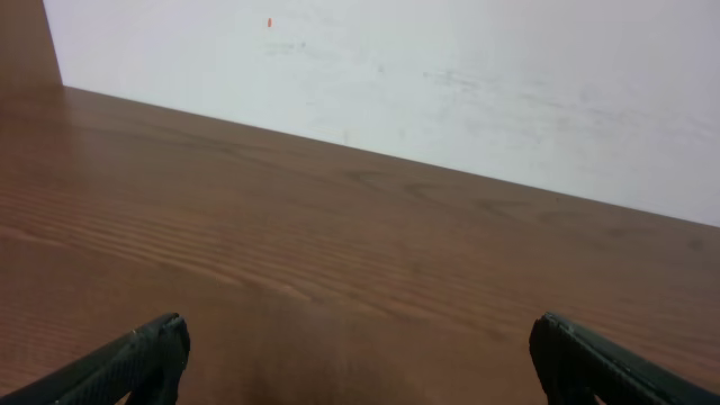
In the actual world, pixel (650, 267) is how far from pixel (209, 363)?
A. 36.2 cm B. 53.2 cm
B
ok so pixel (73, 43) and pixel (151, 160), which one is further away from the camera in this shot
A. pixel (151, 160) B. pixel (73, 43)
B
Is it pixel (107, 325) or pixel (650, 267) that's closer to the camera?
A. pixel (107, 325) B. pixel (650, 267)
A
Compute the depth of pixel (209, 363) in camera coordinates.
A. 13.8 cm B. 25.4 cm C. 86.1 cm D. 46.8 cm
B
